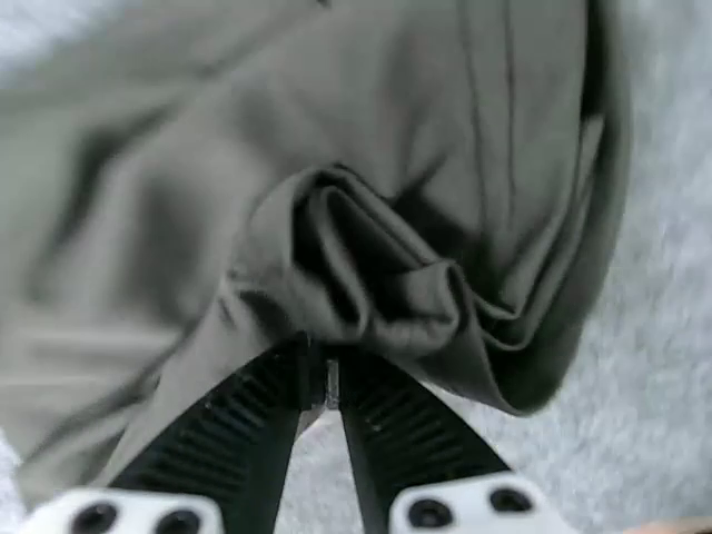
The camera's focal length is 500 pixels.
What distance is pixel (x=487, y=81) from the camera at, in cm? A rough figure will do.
about 12 centimeters
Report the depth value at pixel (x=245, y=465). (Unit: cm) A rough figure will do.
about 9 centimeters
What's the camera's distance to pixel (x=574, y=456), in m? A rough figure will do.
about 0.18 meters
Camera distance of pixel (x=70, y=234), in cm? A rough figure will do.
about 14 centimeters
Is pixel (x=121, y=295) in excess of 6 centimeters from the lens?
yep
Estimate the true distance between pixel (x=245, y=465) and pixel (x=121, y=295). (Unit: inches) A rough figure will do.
about 3 inches
